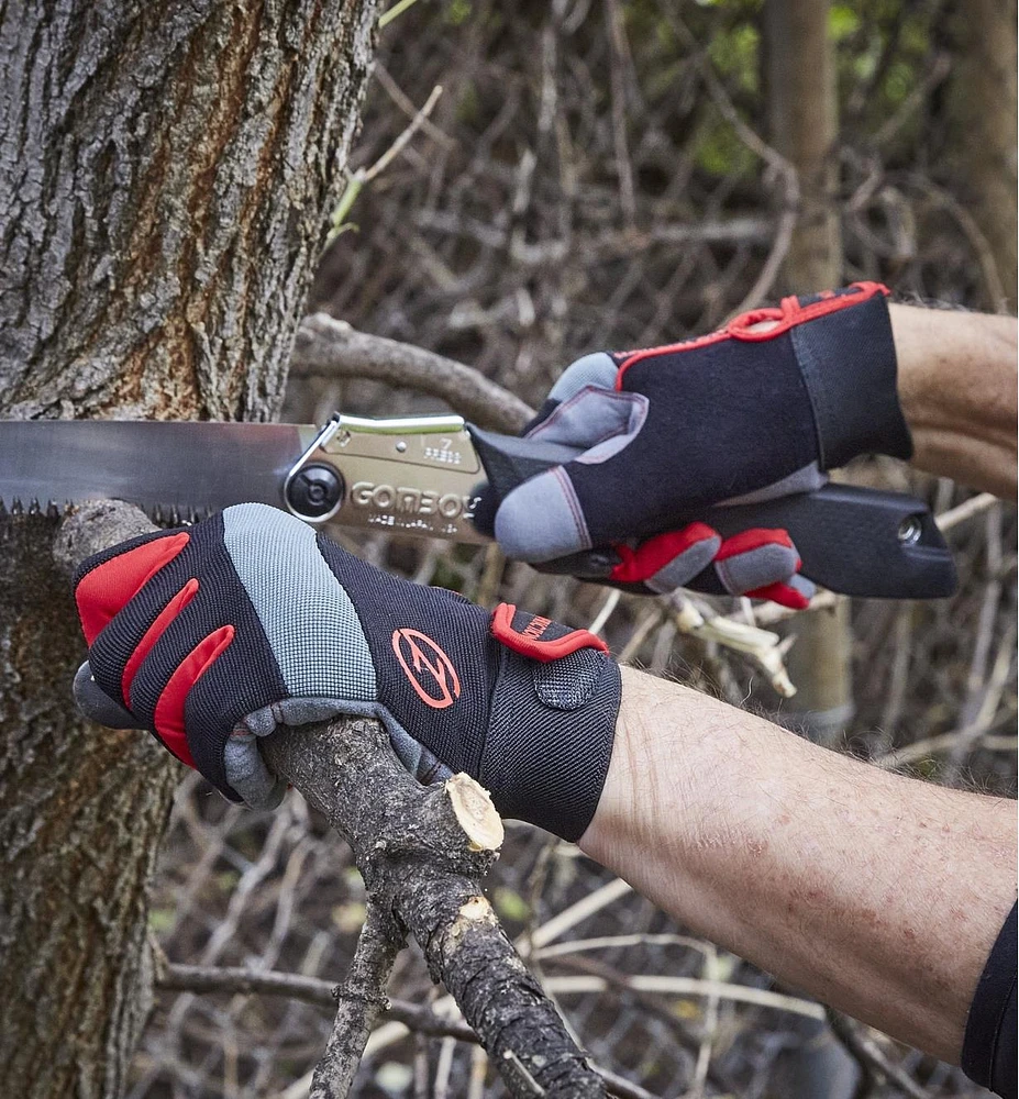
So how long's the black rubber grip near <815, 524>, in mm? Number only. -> 210
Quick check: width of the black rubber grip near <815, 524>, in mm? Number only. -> 34
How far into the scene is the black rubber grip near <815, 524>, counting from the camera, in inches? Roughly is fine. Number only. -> 29
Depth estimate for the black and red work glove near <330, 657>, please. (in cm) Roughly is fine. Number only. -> 55
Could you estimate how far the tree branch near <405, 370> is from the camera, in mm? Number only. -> 757
